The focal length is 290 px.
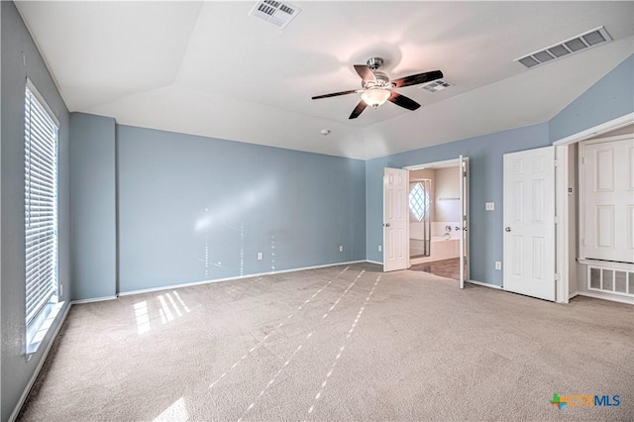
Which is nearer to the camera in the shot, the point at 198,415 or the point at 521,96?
the point at 198,415

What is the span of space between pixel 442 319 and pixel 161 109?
14.5ft

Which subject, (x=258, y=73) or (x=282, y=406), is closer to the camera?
(x=282, y=406)

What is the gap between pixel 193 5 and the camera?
211 cm

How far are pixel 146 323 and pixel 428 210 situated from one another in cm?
650

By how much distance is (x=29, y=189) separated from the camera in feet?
6.91

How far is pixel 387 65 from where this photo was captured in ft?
10.0

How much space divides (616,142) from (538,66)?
75.0 inches

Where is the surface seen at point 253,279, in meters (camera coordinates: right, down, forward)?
(-1.09, 1.17, 4.93)

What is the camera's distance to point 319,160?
6.09 metres

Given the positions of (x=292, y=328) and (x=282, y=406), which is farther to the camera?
(x=292, y=328)

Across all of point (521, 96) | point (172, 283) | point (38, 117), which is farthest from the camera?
point (172, 283)

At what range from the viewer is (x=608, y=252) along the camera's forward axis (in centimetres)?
397

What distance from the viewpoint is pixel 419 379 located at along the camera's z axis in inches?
81.1

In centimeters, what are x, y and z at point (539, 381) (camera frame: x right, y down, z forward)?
(156, 120, 204)

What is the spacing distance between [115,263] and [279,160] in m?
3.07

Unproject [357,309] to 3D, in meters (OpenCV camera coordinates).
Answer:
(0.48, 1.19, 3.50)

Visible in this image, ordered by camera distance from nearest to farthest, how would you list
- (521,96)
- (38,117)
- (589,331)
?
(38,117) → (589,331) → (521,96)

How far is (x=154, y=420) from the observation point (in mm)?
1676

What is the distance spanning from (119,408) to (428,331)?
2563mm

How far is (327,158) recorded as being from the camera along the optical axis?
6.21 metres

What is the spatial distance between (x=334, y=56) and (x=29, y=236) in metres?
2.97

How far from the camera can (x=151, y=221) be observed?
4.29 metres
